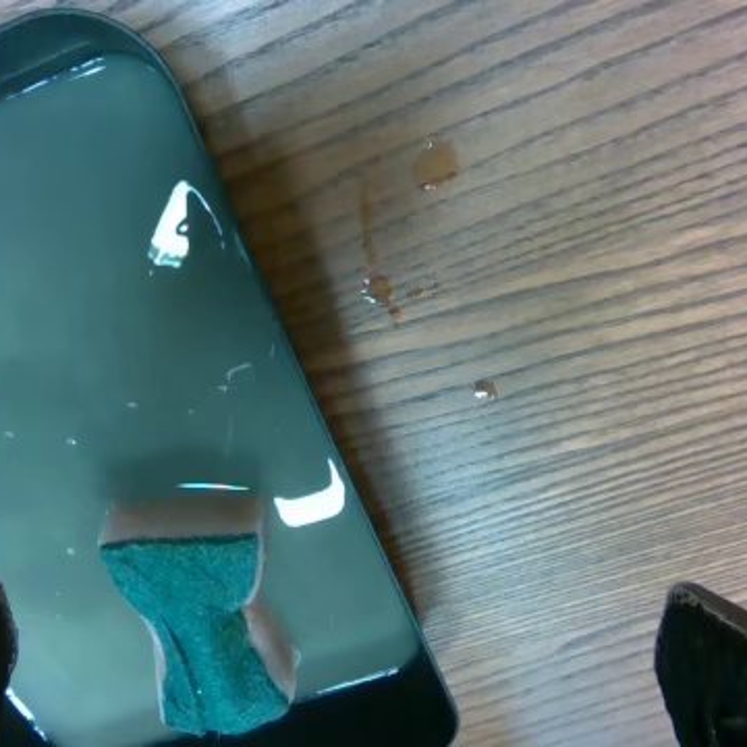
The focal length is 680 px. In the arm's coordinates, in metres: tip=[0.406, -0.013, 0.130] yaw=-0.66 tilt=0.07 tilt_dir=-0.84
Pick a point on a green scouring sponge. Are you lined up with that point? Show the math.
Green scouring sponge: at (179, 546)
Where the gripper would land: (306, 300)
Error right in the image ≈ -0.042 m
Error up in the image ≈ -0.073 m
Image right, in the arm's axes = (cos(yaw), sin(yaw)) = (cos(-0.66), sin(-0.66)) = (0.790, -0.613)
Image up, in the arm's axes = (-sin(yaw), cos(yaw)) = (0.613, 0.790)
Move = error right * image right + error up * image up = -0.042 * (0.790, -0.613) + (-0.073) * (0.613, 0.790) = (-0.078, -0.032) m
Goal = tip + move = (0.406, -0.013) + (-0.078, -0.032) = (0.328, -0.045) m
Length of the move = sqrt((-0.078)^2 + (-0.032)^2) = 0.084 m
Lined up (within 0.02 m)? 0.084 >= 0.02, so no
